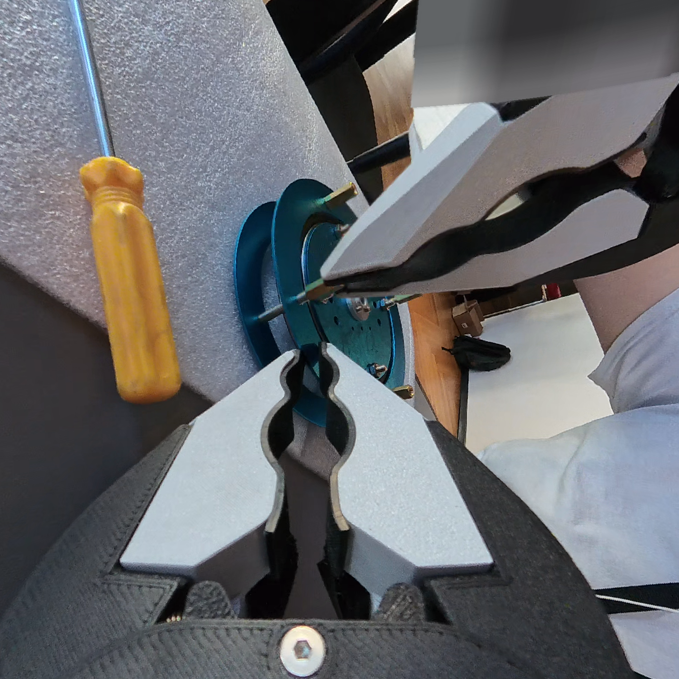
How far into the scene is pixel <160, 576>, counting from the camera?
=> 5.7cm
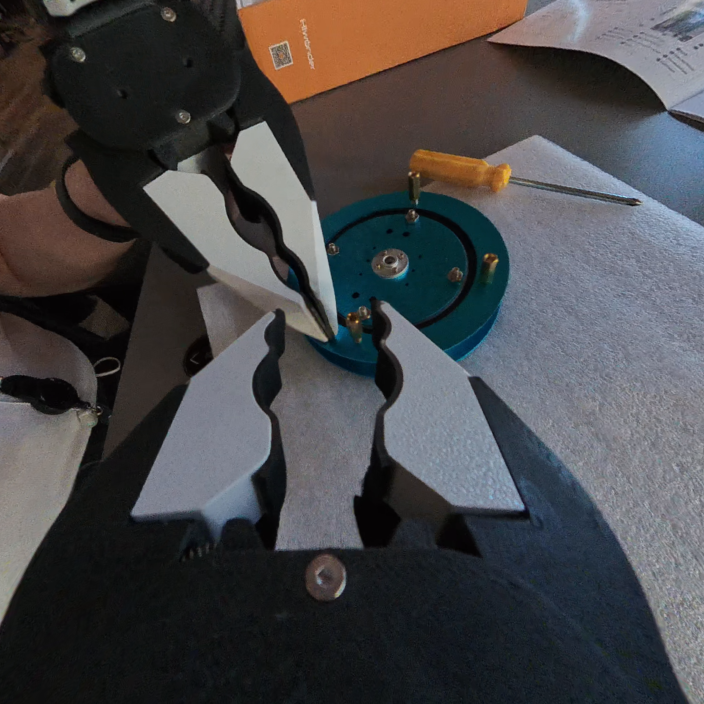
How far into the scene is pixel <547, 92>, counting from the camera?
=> 29.2cm
